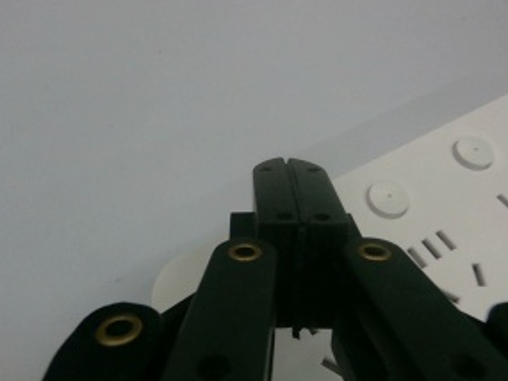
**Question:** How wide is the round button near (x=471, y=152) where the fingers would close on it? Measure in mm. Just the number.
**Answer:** 15

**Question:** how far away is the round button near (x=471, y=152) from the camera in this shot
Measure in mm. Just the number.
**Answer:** 147

